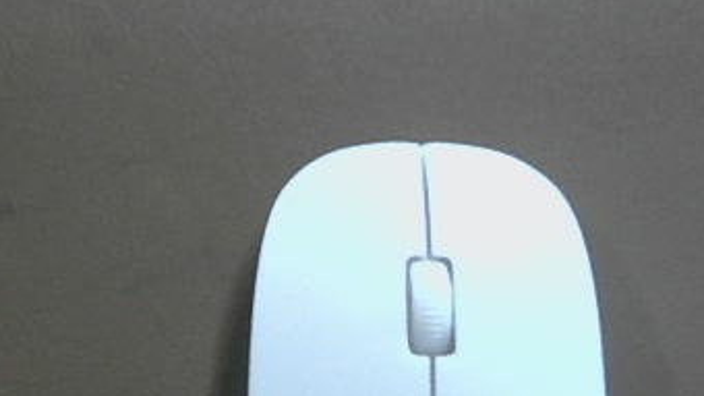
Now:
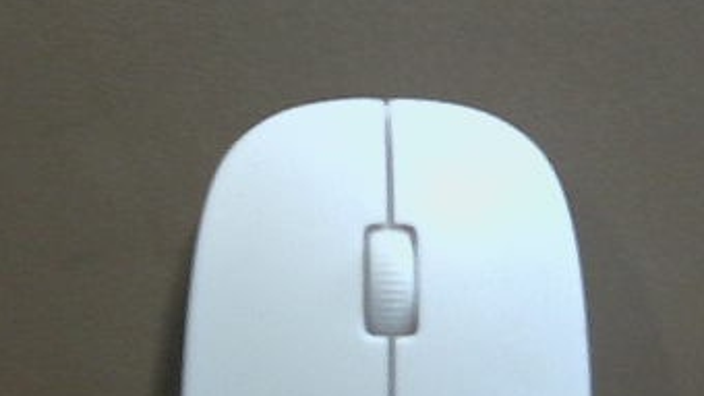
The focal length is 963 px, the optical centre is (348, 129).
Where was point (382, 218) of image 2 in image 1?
[421, 251]
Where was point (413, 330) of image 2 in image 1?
[450, 350]
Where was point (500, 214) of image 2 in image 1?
[525, 247]
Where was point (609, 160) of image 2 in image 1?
[616, 197]
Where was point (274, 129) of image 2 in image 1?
[321, 171]
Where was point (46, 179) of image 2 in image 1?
[110, 212]
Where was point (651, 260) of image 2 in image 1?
[653, 287]
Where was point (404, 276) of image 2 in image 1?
[442, 303]
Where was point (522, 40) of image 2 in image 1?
[539, 89]
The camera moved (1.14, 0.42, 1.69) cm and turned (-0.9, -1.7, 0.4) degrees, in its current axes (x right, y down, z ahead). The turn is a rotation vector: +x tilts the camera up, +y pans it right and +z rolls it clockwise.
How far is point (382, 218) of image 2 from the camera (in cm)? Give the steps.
In image 1: (421, 251)
Lens distortion: small
Without the rotation = (421, 251) rotated by (0.9, 1.7, -0.4) degrees = (450, 235)
Parallax in x = 450 − 382 = 68 px
Pixels from centre = 450 − 348 = 102 px
Depth = (focal length × move right − pixels from centre × move ahead) ÷ parallax = (963 × 1.14 − 102 × 1.69) ÷ 68 = (1097.82 − 172.38) ÷ 68 = 925.44 ÷ 68 = 13.6 cm
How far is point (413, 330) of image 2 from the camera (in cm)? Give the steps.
In image 1: (450, 350)
Lens distortion: small
Without the rotation = (450, 350) rotated by (0.9, 1.7, -0.4) degrees = (480, 334)
Parallax in x = 480 − 413 = 67 px
Pixels from centre = 480 − 348 = 132 px
Depth = (focal length × move right − pixels from centre × move ahead) ÷ parallax = (963 × 1.14 − 132 × 1.69) ÷ 67 = (1097.82 − 223.08) ÷ 67 = 874.74 ÷ 67 = 13.1 cm
